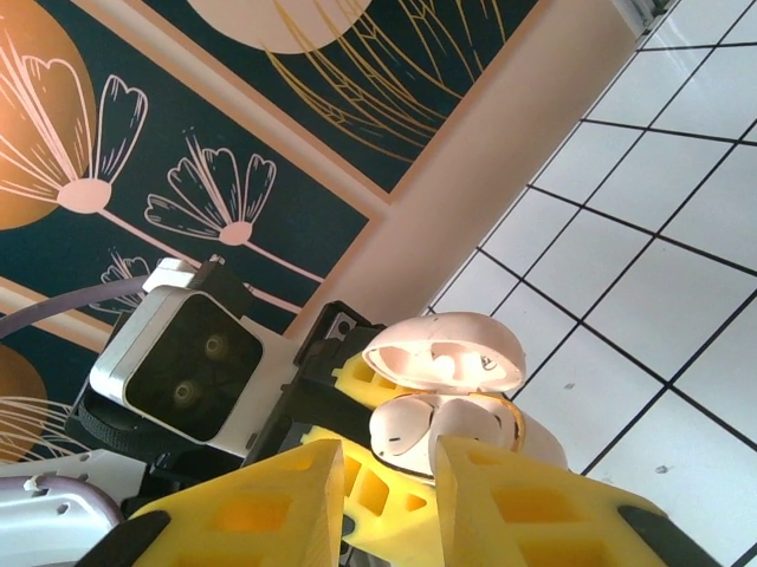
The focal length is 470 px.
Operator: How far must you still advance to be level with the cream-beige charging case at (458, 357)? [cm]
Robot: Looks like 4 centimeters.
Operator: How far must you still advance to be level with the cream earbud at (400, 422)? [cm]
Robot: Looks like 3 centimeters.
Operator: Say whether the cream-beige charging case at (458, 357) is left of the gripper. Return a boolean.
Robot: false
